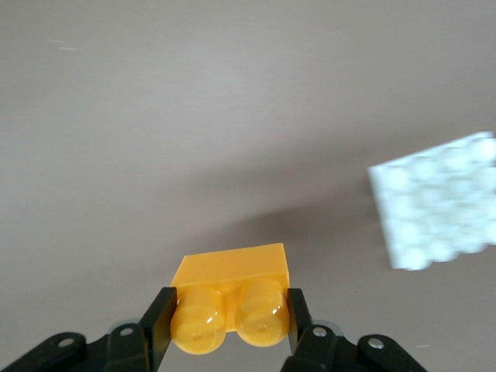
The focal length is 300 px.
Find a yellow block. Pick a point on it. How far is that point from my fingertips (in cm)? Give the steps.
Where the fingertips would meet: pixel (231, 302), depth ≈ 16.4 cm
Yellow block: pixel (233, 290), depth ≈ 15.4 cm
Ahead = object depth − fingertip depth = 15.4 − 16.4 = -1.0 cm
Right of the fingertips ≈ 0.2 cm
Down from the fingertips ≈ -1.1 cm
Distance = √(ahead² + right² + down²) = √((-1.0)² + 0.2² + (-1.1)²) = 1.5 cm
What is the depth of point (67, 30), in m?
0.298
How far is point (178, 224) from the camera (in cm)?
34.0
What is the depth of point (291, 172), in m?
0.330
